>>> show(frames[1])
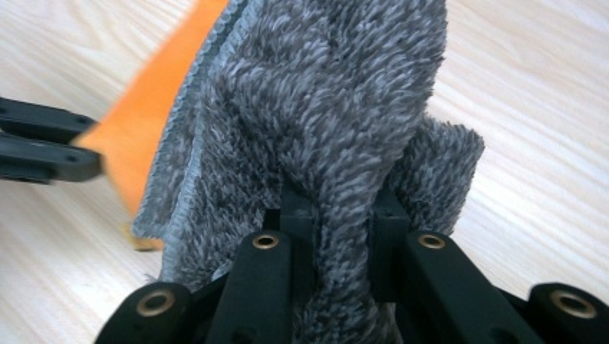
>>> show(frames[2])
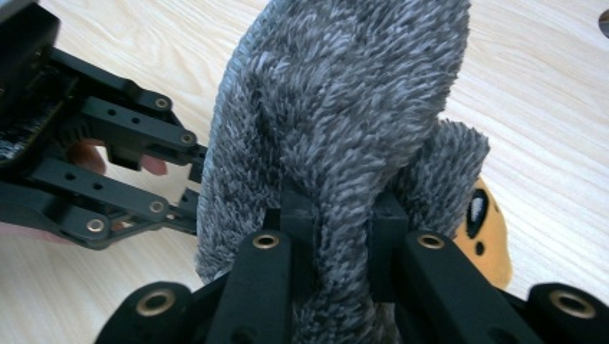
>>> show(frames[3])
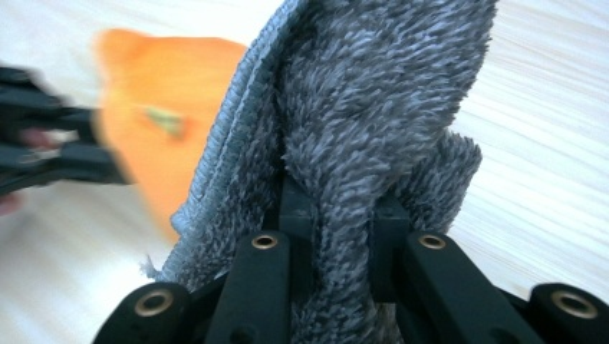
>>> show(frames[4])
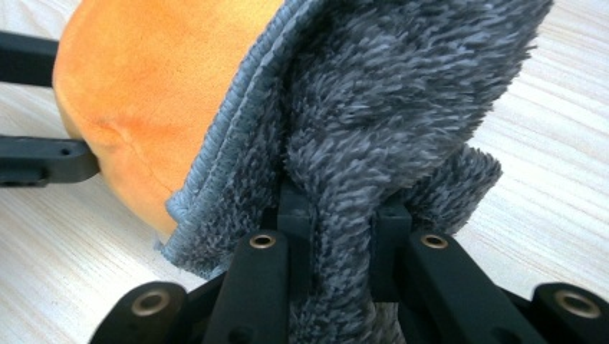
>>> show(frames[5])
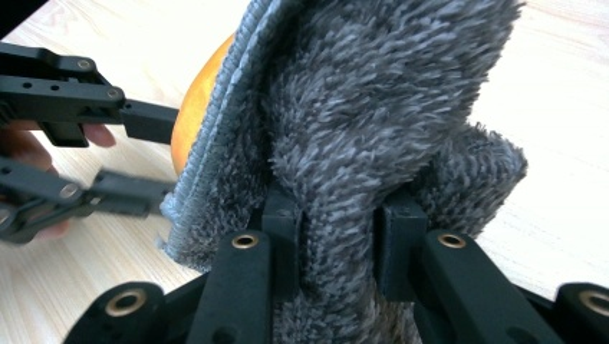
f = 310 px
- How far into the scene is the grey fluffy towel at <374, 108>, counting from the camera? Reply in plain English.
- The z-distance from the camera to the grey fluffy towel at <374, 108> is 71 mm.
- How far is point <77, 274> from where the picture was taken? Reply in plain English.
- The camera's distance to point <77, 274> comes out to 213 mm.
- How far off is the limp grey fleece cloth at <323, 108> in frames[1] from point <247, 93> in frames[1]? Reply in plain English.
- In the real scene, point <247, 93> in frames[1] and the limp grey fleece cloth at <323, 108> in frames[1] are separated by 21 mm, point to point.
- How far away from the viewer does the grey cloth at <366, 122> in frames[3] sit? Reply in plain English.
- The grey cloth at <366, 122> in frames[3] sits 75 mm from the camera.
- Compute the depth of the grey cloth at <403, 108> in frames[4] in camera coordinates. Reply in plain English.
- Judging by eye, the grey cloth at <403, 108> in frames[4] is 69 mm from the camera.
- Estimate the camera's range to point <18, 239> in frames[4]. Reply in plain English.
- The camera is separated from point <18, 239> in frames[4] by 186 mm.
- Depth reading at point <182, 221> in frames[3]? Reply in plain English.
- Point <182, 221> in frames[3] lies at roughly 92 mm from the camera.
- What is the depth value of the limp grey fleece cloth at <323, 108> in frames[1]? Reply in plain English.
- In camera coordinates, the limp grey fleece cloth at <323, 108> in frames[1] has a depth of 80 mm.
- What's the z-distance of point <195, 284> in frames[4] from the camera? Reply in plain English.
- Point <195, 284> in frames[4] has a depth from the camera of 169 mm.
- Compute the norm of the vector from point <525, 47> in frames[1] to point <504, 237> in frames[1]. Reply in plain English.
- The distance of point <525, 47> in frames[1] from point <504, 237> in frames[1] is about 149 mm.
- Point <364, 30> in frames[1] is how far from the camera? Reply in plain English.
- Judging by eye, point <364, 30> in frames[1] is 80 mm from the camera.
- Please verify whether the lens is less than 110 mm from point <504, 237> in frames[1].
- no
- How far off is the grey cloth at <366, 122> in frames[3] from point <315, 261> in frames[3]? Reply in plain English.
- Measured point to point, point <315, 261> in frames[3] and the grey cloth at <366, 122> in frames[3] are 37 mm apart.
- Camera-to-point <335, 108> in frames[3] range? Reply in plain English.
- Point <335, 108> in frames[3] appears at a camera distance of 76 mm.
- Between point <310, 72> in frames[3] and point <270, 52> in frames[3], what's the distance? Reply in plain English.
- A string stretched from point <310, 72> in frames[3] to point <270, 52> in frames[3] would measure 11 mm.
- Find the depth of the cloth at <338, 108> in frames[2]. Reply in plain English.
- The cloth at <338, 108> in frames[2] sits 78 mm from the camera.
